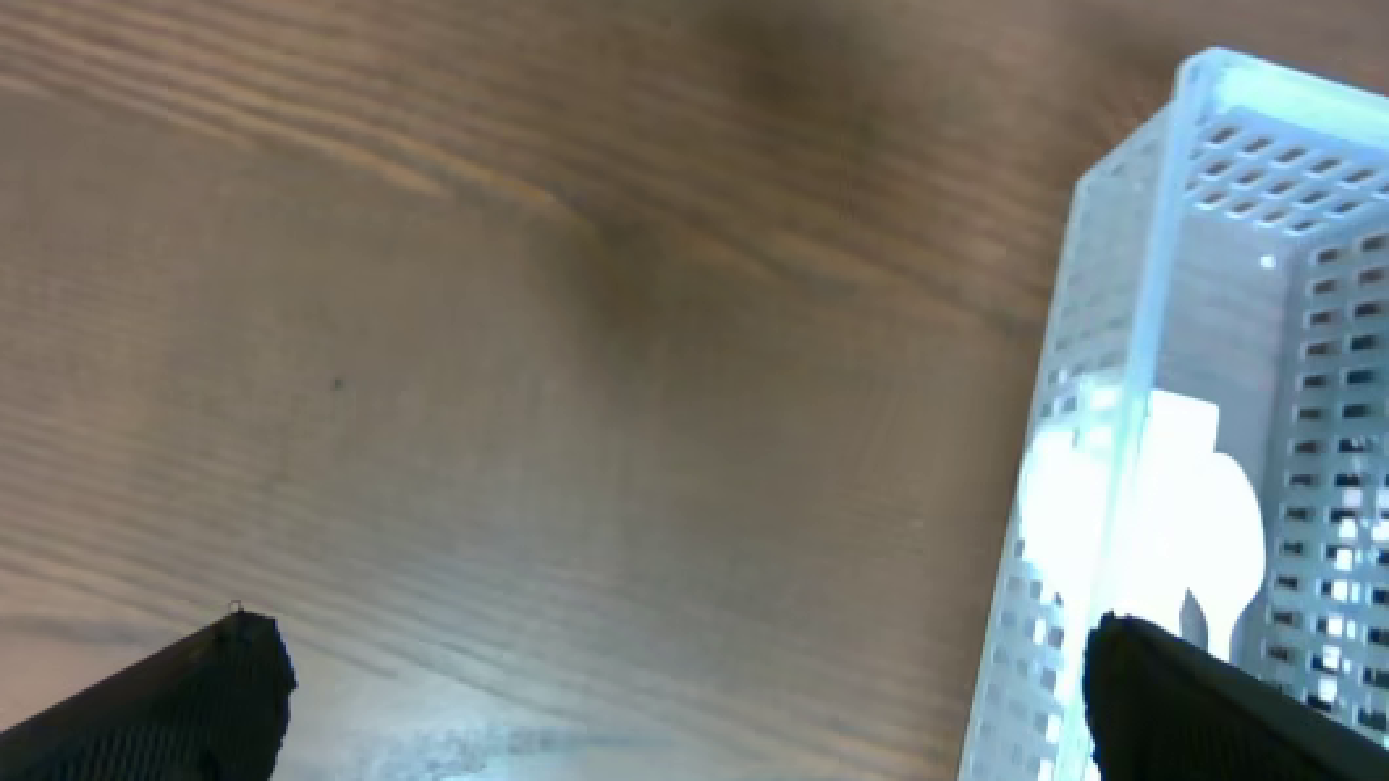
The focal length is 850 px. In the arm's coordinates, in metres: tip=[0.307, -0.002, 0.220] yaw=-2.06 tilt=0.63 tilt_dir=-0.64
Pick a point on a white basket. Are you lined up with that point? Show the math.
White basket: at (1285, 255)
Going straight down, the gripper lands at: (607, 549)
Error right in the picture ~ 0.286 m
Error up in the picture ~ 0.124 m
Picture right, in the arm's axes = (cos(yaw), sin(yaw)) = (cos(-2.06), sin(-2.06)) = (-0.470, -0.883)
Picture up, in the arm's axes = (-sin(yaw), cos(yaw)) = (0.883, -0.470)
Move = error right * picture right + error up * picture up = 0.286 * (-0.470, -0.883) + 0.124 * (0.883, -0.470) = (-0.025, -0.311) m
Target = tip + move = (0.307, -0.002) + (-0.025, -0.311) = (0.282, -0.313) m
Distance to move = sqrt((-0.025)**2 + (-0.311)**2) = 0.312 m
Lined up (within 0.02 m)? 0.312 >= 0.02, so no
